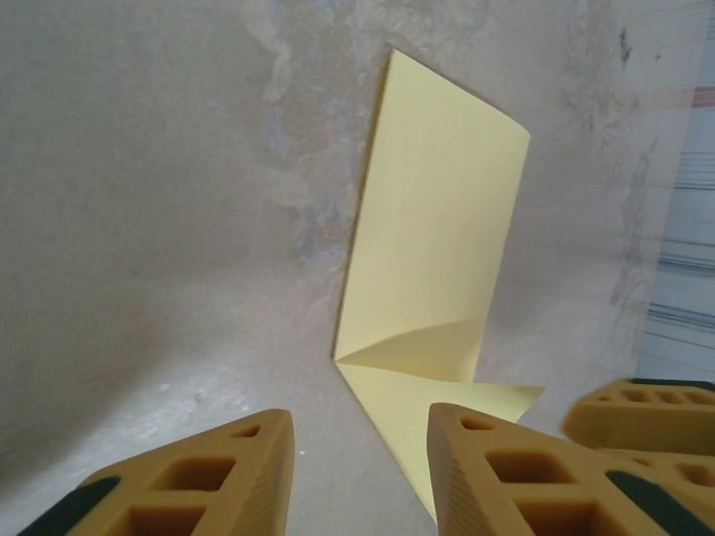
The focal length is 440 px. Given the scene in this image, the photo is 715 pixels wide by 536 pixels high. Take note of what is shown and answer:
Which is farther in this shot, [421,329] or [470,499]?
[421,329]

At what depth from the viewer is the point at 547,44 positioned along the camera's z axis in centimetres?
21.6

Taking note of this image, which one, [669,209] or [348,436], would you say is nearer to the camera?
[348,436]

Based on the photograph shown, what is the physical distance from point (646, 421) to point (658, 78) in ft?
1.184

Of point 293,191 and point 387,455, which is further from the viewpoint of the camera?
point 387,455

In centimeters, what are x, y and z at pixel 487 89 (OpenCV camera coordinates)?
(5.7, -7.4, 18.2)

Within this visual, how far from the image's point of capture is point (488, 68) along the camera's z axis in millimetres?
180

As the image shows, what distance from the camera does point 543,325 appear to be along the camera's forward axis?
11.37 inches

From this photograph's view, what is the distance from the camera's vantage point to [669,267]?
594 millimetres

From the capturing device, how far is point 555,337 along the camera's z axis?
12.35 inches

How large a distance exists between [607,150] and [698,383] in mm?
197

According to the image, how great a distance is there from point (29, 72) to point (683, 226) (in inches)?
28.01

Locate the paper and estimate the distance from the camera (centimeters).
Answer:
[436, 223], 17.3 centimeters

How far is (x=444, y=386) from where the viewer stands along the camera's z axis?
0.203 m

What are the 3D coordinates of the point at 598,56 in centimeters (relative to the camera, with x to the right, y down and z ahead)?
(15.4, -13.1, 27.0)

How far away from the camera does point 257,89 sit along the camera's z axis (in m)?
0.106

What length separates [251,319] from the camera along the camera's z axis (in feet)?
0.385
